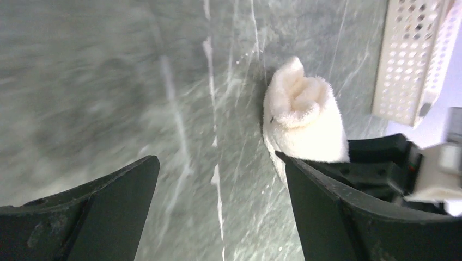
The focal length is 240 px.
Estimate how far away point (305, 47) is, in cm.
27.8
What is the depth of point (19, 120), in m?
0.121
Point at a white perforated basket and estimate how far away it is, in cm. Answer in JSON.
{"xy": [422, 24], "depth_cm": 38.7}
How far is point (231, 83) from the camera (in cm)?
21.4
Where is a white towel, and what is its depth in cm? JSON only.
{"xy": [303, 131], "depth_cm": 20.9}
